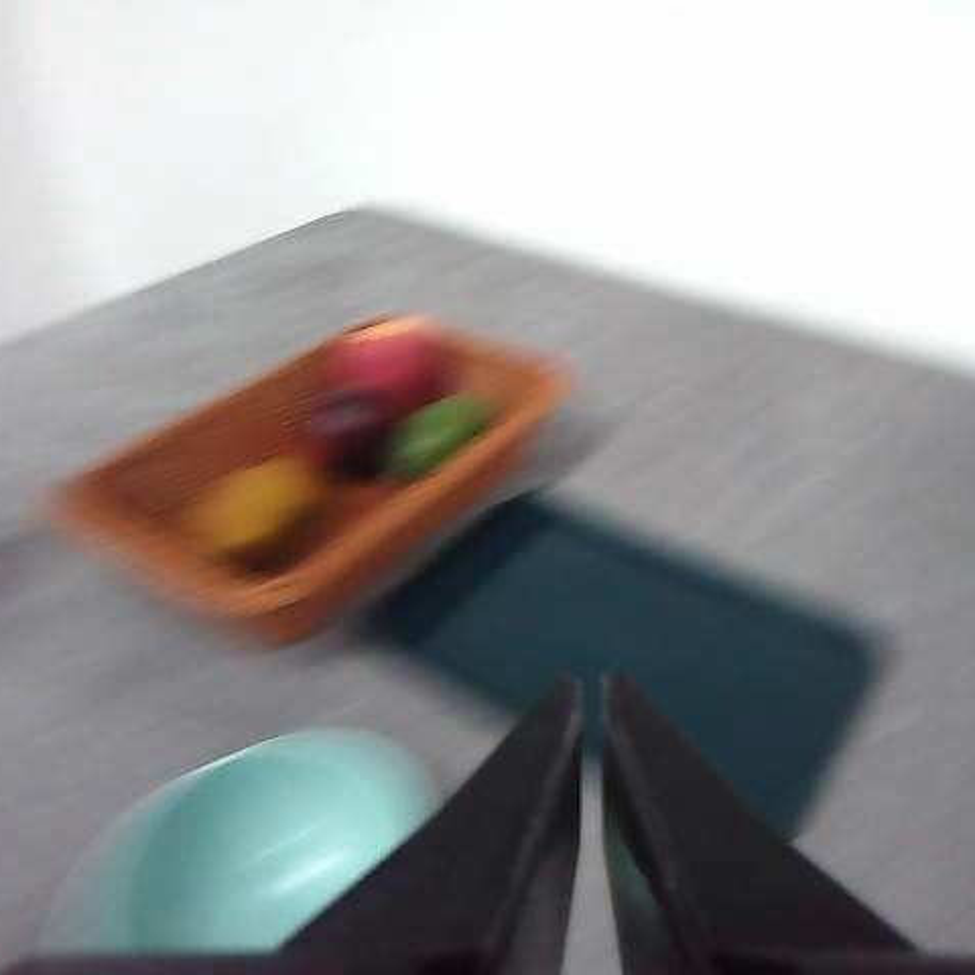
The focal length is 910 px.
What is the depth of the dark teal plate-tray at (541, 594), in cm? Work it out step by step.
True span ≈ 26.3 cm
Edges: (427, 567), (841, 735)
Apparent span = √((841 − 427)² + (735 − 567)²) = 447 px
Distance = focal length × true span ÷ apparent span = 910 × 26.3 ÷ 447 = 53.5 cm
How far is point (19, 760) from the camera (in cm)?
45.6
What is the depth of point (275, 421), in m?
0.645
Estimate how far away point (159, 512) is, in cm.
58.5
